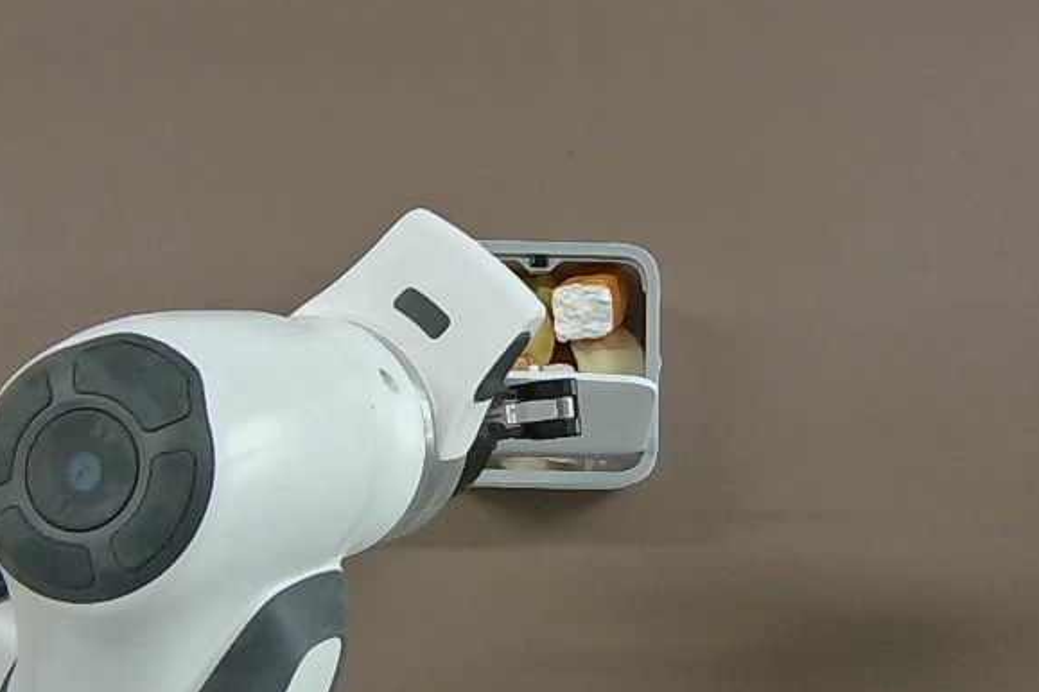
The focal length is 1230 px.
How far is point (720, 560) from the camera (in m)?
0.863
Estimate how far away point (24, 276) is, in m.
0.884
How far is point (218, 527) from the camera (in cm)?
32.6
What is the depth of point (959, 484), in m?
0.878
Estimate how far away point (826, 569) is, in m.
0.860
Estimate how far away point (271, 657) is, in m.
0.369
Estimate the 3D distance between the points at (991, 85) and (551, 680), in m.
0.543
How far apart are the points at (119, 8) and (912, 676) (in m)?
0.755
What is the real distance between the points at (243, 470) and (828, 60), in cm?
70.6
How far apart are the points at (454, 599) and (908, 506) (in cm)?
32.6
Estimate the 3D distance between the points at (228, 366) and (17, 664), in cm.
10.9
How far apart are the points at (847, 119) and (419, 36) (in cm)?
32.5
